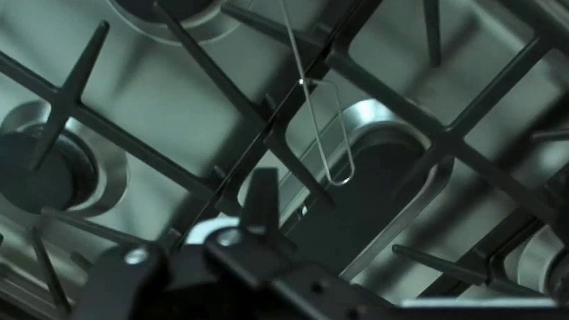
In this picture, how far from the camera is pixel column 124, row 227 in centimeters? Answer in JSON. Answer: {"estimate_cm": 53.1}
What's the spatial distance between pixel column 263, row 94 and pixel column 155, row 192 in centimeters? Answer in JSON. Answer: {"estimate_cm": 15.4}
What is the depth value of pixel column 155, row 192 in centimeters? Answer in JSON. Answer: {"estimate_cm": 50.7}
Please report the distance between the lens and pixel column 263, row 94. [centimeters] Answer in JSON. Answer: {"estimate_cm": 43.9}
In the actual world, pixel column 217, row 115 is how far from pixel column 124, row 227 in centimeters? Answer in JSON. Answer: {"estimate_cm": 16.5}
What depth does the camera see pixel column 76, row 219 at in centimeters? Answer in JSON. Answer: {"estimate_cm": 47.4}
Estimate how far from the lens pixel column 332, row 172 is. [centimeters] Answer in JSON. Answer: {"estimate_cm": 44.0}
